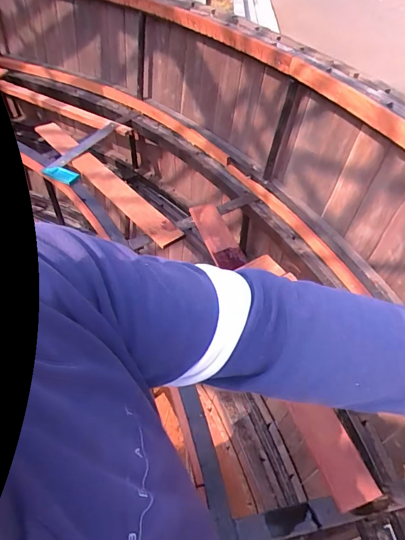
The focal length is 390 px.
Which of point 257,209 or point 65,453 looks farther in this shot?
point 257,209

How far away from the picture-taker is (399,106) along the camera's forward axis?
2.152ft

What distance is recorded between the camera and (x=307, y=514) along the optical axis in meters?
0.53

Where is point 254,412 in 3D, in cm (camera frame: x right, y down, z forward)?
(15.9, 43.1, 116.6)

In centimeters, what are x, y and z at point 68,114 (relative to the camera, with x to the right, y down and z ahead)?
(-45.2, -52.2, 129.9)

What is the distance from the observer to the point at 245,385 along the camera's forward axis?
0.35 metres

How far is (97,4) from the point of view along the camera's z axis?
4.268 feet

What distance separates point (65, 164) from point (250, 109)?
0.53 metres

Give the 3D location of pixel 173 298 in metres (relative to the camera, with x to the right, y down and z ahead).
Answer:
(-0.023, 0.022, 0.304)

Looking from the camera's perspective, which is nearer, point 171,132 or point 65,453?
point 65,453

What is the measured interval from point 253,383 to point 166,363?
0.09 metres

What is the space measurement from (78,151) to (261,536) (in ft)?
3.41

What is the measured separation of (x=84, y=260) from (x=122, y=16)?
1285mm

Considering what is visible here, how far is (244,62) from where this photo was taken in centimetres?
98.6

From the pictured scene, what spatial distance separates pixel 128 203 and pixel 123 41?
26.09 inches

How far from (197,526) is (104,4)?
4.877ft

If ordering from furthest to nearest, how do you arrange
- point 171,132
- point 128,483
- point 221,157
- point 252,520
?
1. point 171,132
2. point 221,157
3. point 252,520
4. point 128,483

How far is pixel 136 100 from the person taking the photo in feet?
4.26

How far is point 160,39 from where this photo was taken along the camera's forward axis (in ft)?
3.89

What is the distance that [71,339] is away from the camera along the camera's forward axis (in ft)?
0.83

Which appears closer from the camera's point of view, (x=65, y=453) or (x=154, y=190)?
(x=65, y=453)

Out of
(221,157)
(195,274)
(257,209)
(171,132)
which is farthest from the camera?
(171,132)

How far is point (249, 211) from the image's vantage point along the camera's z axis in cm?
100.6
